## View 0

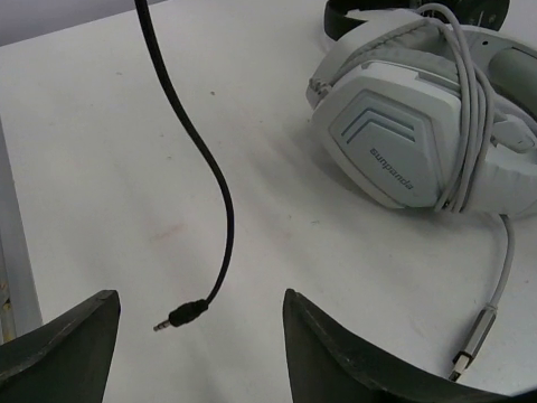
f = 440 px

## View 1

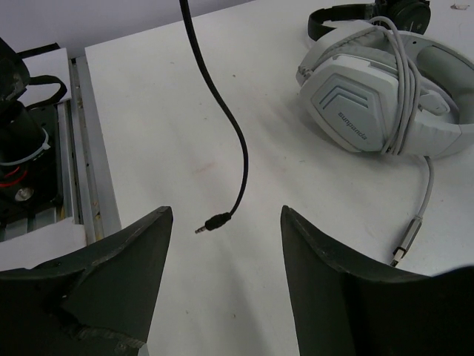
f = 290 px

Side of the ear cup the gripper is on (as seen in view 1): left
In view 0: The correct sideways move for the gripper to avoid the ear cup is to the left.
